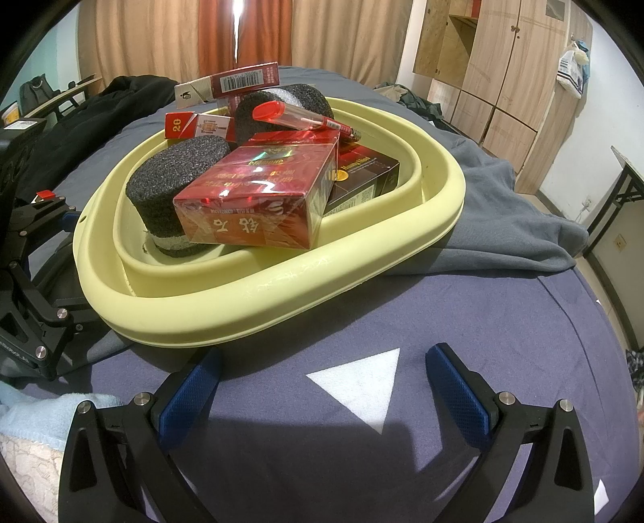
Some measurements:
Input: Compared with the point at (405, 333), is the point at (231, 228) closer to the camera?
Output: yes
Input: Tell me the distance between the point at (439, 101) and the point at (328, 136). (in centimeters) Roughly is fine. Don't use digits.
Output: two hundred nine centimetres
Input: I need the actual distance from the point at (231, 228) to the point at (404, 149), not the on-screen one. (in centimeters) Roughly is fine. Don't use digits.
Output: fourteen centimetres
